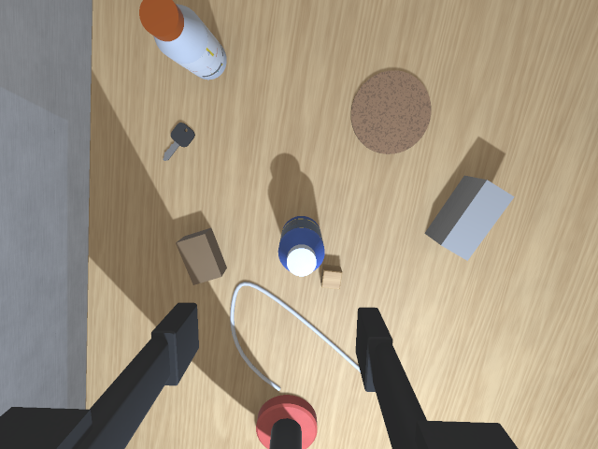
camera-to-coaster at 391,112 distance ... 398 mm
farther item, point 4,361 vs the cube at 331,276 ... point 4,361
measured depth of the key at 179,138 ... 406 mm
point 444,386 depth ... 491 mm
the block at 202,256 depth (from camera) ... 413 mm
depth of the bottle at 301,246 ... 339 mm
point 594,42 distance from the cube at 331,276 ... 406 mm
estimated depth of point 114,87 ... 397 mm
